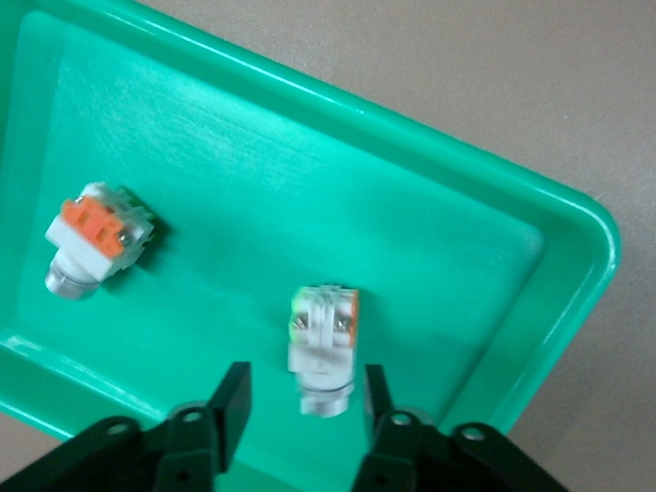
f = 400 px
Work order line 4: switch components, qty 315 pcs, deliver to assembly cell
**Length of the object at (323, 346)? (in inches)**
2.7 inches.

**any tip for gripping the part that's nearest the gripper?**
Close the fingers gently on the sides of its boxy body and keep clear of the tray floor.

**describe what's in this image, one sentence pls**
A black two-finger gripper is over a green plastic tray holding two small whitish parts with round ends, on a plain greyish-brown surface.

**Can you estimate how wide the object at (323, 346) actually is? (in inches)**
1.3 inches.

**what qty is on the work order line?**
315 pcs

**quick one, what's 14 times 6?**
14 times 6 is 84.

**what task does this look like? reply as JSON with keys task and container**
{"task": "picking small parts", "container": "green tray"}

